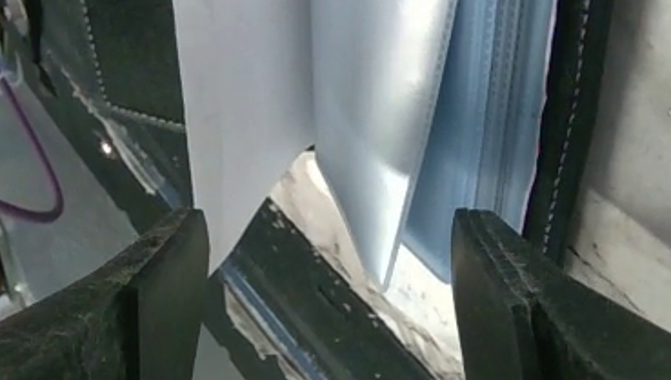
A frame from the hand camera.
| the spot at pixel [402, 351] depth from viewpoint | 25.1 cm |
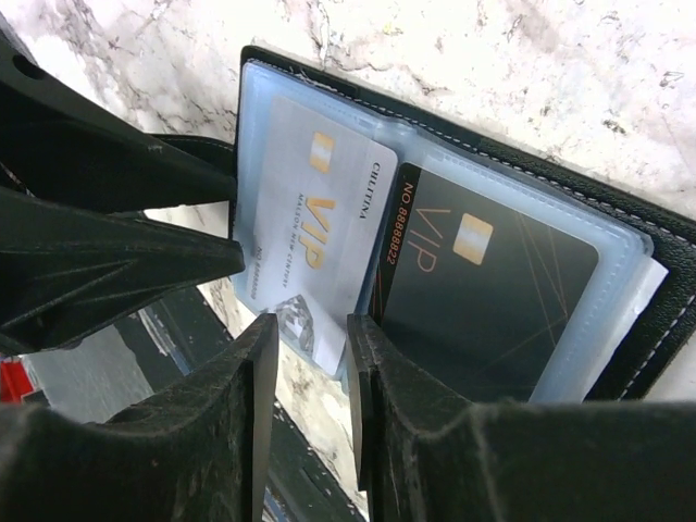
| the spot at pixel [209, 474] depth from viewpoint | 6.4 cm |
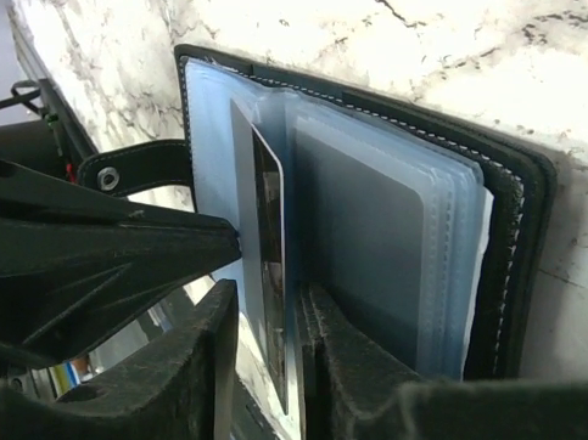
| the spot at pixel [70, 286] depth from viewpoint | 17.4 cm |
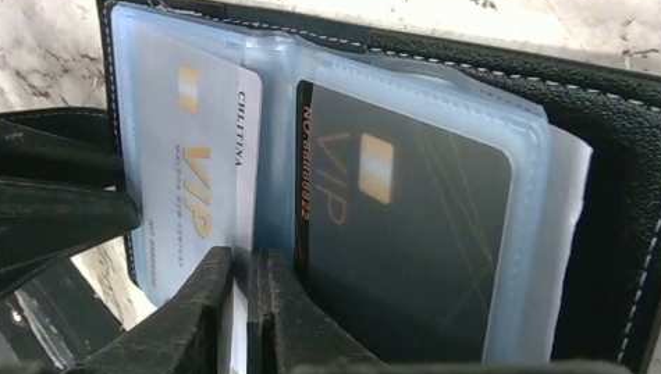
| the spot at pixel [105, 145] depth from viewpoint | 19.3 cm |
